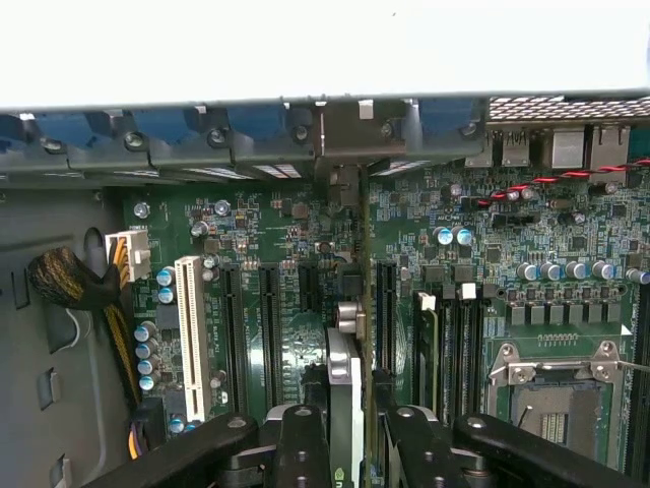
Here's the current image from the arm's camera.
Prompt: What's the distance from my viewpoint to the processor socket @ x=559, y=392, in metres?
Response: 0.221 m

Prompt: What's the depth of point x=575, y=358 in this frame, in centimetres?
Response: 22.0 cm

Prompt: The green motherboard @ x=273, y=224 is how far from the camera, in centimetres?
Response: 20.9 cm

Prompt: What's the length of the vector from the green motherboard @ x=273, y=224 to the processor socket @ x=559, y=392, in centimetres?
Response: 18.3 cm

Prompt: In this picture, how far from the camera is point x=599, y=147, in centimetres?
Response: 17.7 cm

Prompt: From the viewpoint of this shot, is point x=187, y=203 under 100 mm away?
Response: no

